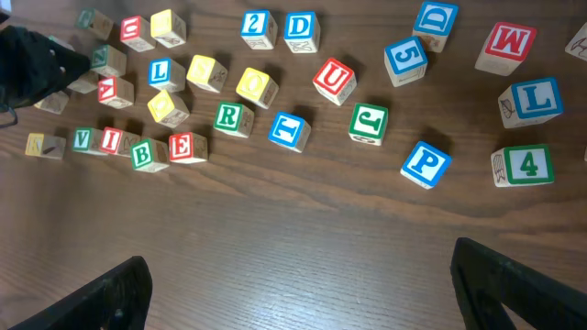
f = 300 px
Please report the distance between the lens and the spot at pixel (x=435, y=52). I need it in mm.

Maybe 289 mm.

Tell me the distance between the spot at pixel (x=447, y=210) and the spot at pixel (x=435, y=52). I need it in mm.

Around 152 mm.

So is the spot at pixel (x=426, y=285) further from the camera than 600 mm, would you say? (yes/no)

no

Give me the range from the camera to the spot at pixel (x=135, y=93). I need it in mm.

Around 398 mm.

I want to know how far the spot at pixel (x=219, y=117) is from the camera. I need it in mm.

I'd estimate 318 mm.

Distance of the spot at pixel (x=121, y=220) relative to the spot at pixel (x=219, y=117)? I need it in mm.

The distance is about 194 mm.

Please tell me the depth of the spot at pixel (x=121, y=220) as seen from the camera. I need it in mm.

Estimated at 376 mm.

